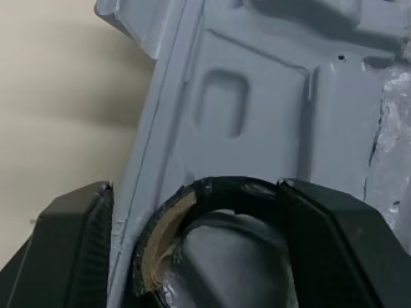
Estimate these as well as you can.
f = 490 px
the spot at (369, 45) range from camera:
16 centimetres
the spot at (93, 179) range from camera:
13 centimetres
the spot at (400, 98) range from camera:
15 centimetres
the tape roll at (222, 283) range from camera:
11 centimetres
